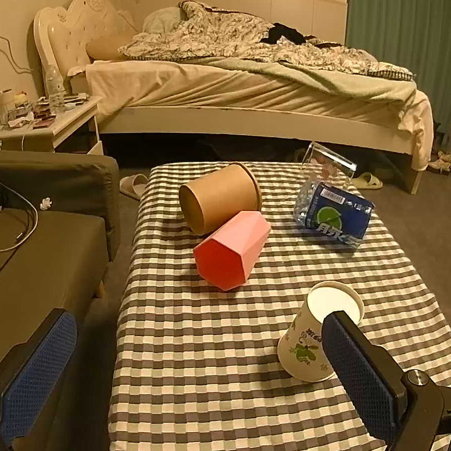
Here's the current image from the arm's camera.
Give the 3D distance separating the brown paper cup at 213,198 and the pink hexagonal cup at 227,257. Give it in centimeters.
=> Best guess: 9.5 centimeters.
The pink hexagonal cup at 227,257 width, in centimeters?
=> 5.8 centimeters or so.
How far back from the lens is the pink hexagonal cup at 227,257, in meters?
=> Close to 0.326 meters.
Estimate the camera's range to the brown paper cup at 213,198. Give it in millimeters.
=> Close to 391 millimeters.
